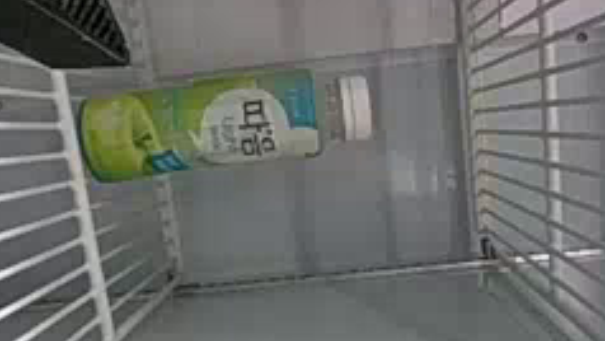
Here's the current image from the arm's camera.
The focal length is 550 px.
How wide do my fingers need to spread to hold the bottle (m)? Around 0.051 metres across.
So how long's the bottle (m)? 0.175 metres end to end.
